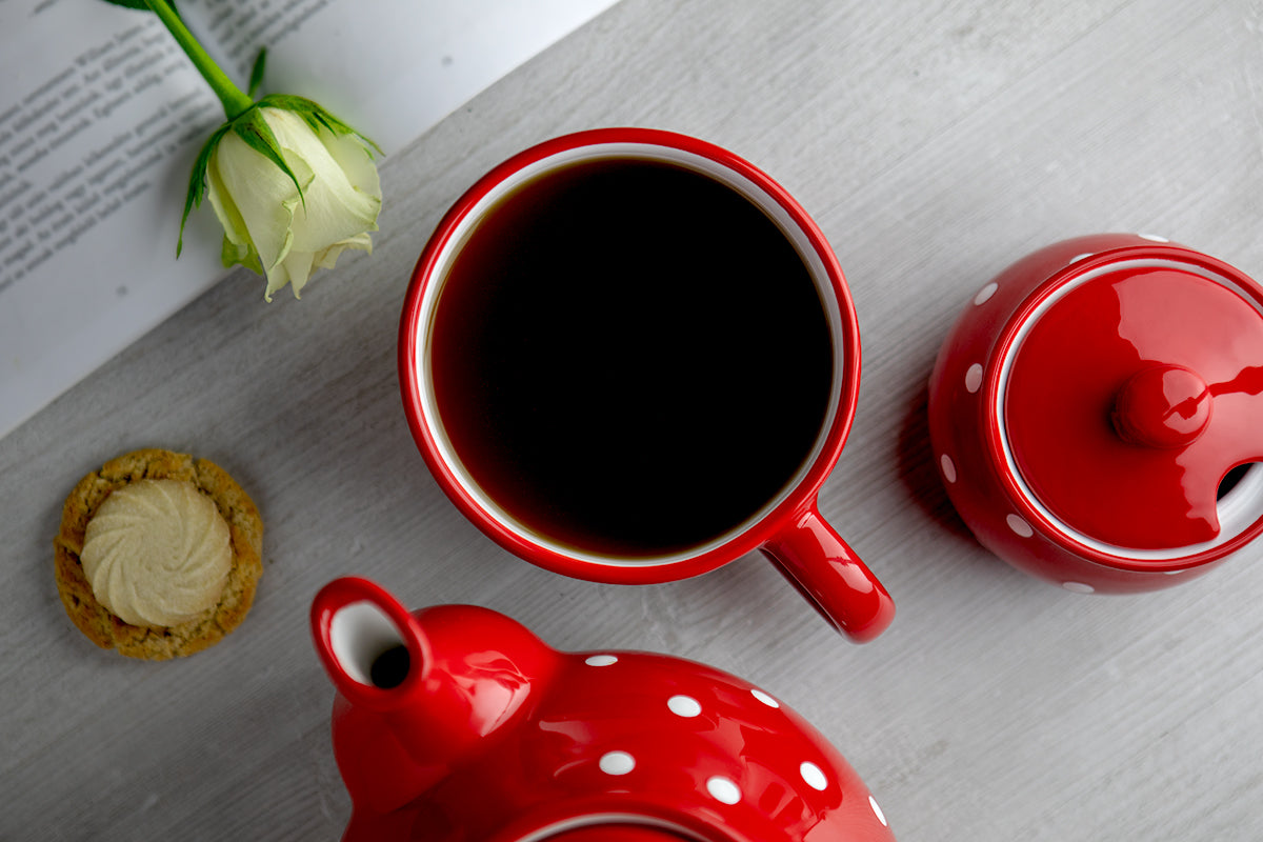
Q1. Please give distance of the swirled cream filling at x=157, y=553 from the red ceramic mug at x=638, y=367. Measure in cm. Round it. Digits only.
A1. 12

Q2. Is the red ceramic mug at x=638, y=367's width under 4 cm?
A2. no

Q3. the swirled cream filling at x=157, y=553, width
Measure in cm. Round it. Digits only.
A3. 4

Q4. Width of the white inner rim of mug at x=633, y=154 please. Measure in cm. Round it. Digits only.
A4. 9

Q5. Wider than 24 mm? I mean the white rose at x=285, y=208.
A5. yes

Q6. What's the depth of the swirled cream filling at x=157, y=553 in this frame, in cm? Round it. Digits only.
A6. 26

